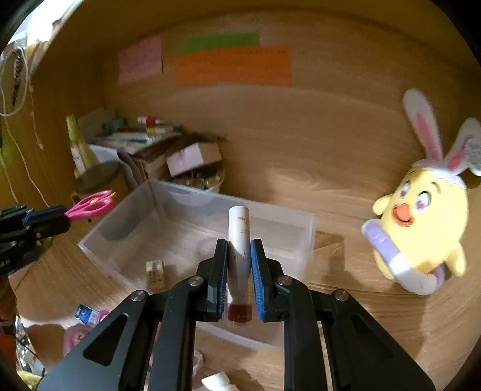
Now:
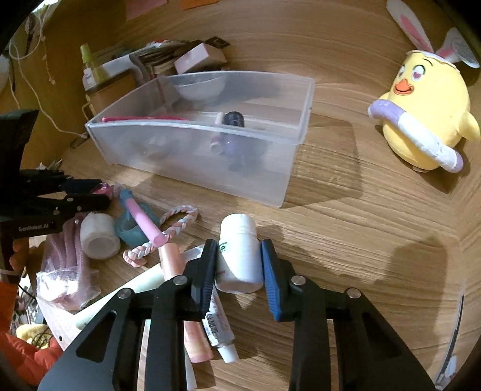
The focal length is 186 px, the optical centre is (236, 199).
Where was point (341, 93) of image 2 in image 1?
[338, 199]
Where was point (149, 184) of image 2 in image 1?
hidden
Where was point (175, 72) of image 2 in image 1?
[167, 172]
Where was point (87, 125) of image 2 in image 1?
[81, 246]
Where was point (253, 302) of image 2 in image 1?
out of view
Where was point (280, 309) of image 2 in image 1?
on the gripper
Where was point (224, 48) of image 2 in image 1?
[220, 143]
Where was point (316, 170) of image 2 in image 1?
hidden
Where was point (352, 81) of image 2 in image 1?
[351, 187]
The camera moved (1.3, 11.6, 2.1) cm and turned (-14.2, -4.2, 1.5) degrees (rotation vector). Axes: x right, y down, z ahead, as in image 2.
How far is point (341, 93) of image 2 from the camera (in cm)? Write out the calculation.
Match in image 1: (338, 199)
Lens distortion: too large to triangulate
Depth by eye ≈ 26.0 cm
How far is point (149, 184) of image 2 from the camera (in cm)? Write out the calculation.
Match in image 1: hidden, so can't triangulate
Depth by eye ≈ 19.4 cm
